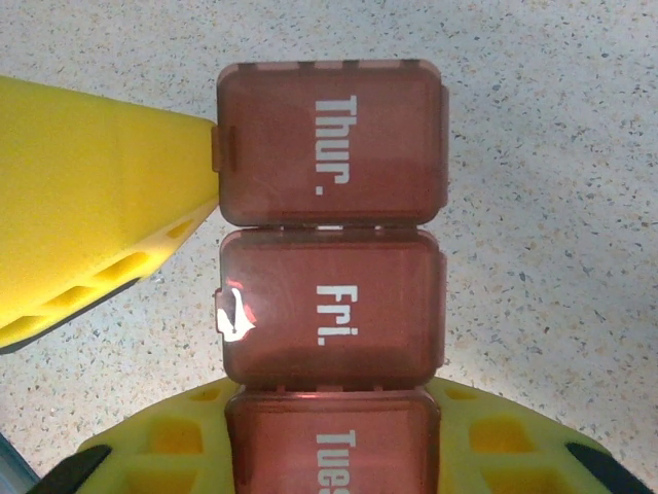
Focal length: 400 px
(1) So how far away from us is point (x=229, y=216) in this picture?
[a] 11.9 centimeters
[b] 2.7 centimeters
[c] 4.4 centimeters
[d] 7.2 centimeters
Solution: [d] 7.2 centimeters
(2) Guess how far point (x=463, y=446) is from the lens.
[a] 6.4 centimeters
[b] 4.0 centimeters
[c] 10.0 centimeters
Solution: [a] 6.4 centimeters
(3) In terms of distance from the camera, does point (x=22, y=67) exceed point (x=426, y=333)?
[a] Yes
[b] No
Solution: [a] Yes
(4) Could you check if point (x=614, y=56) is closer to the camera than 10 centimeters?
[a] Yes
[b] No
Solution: [b] No
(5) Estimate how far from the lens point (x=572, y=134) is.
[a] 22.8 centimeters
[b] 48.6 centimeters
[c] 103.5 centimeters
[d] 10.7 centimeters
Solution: [a] 22.8 centimeters
